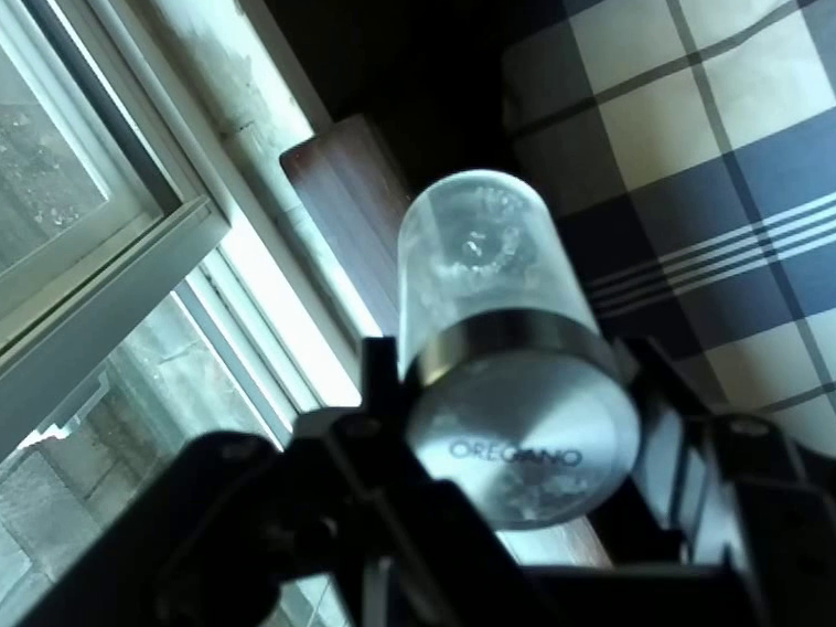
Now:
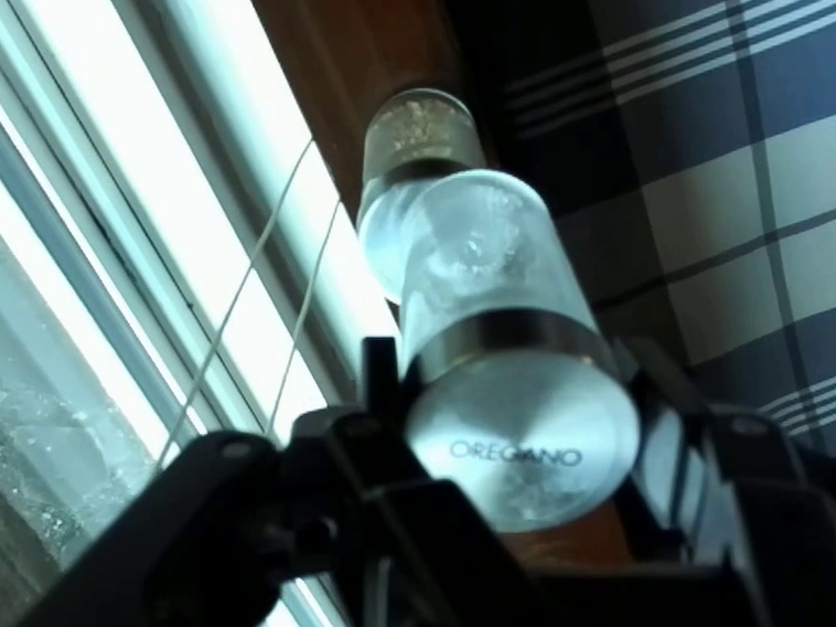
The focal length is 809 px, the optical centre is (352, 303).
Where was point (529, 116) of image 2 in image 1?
[608, 302]
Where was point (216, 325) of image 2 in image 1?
hidden
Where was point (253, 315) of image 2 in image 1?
hidden
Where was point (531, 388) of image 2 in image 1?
moved
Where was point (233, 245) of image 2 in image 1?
hidden
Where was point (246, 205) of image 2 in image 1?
hidden
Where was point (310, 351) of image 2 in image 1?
hidden
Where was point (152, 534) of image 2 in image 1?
on the gripper
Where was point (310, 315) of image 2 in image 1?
hidden
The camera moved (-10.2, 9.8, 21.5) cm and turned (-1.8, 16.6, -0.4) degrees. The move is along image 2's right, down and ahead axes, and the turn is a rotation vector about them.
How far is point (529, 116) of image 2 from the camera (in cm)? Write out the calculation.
In image 1: (608, 302)
Lens distortion: small
Without the rotation = (608, 302) rotated by (1.8, -16.6, 0.4) degrees = (366, 278)
Parallax in x = 366 - 529 = -163 px
Pixels from centre = 366 - 352 = 14 px
Depth = (focal length * move right - pixels from centre * move ahead) / parallax = (809 * (-10.2) - 14 * 21.5) / (-163) = (-8251.8 - 301) / (-163) = -8552.8 / (-163) = 52.5 cm
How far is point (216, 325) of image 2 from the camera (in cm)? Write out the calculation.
In image 1: hidden, so can't triangulate
Depth by eye ~ 40.0 cm
